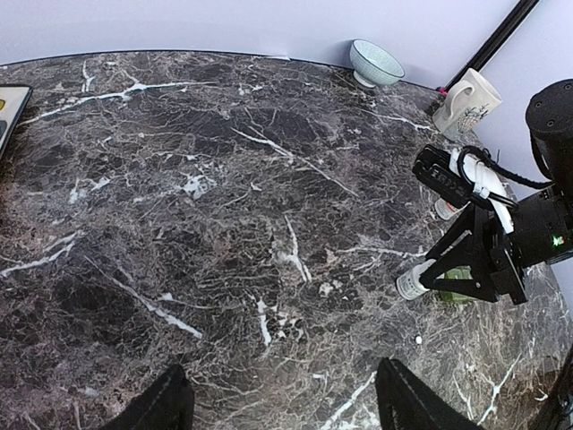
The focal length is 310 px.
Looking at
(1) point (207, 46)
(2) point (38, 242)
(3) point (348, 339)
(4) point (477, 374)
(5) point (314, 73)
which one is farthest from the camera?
(5) point (314, 73)

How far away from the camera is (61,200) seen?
229 mm

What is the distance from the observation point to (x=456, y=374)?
28.3 centimetres

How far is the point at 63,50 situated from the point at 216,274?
40.3 centimetres

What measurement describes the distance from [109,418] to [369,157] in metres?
0.42

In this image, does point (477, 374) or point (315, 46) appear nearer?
point (477, 374)

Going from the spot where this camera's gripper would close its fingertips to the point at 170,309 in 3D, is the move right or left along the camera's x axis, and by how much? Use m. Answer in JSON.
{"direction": "left", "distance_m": 0.087}

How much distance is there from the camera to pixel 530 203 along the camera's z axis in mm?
191

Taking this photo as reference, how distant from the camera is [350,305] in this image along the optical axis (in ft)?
0.93

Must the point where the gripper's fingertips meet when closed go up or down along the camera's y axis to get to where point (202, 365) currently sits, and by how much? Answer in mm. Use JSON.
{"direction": "down", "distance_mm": 59}

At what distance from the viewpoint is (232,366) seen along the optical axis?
21.9cm

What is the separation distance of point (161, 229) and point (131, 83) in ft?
0.68

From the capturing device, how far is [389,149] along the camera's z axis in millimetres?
444

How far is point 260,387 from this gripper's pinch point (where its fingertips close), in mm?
149

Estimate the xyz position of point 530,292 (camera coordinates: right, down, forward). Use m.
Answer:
(0.462, 0.140, 0.421)

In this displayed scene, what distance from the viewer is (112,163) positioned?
26.7 cm

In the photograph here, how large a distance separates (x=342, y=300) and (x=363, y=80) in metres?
0.42

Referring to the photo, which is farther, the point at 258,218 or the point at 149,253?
the point at 258,218

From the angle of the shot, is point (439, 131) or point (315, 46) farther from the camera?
point (439, 131)

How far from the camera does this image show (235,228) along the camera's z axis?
0.28 m

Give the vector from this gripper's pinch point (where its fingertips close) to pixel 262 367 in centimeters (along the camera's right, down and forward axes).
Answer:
(-1.5, 6.7, 13.4)

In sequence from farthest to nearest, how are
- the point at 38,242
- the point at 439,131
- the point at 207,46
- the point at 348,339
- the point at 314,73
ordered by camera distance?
the point at 439,131
the point at 314,73
the point at 207,46
the point at 348,339
the point at 38,242

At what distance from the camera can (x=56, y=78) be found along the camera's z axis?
29.0 cm

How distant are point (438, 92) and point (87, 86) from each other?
0.77 metres

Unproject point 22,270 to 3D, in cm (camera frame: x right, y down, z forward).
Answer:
(-20.9, 4.4, 18.8)

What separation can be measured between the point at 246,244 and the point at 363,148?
239 mm

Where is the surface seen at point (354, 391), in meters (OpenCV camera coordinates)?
(0.067, 0.156, 0.239)
